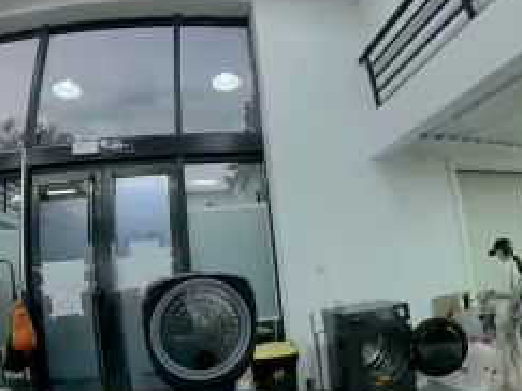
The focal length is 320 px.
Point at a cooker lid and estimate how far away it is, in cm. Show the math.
Position in the image: (200, 331)
Opposite edges: (145, 337), (254, 337)
Apparent size = 254 - 145 = 109 px
True size ≈ 24.8 cm
Distance from the camera = focal length × true size / apparent size = 320 × 24.8 / 109 = 72.8 cm
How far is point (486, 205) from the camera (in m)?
3.899
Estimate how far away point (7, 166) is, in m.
2.818
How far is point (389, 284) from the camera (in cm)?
335.5
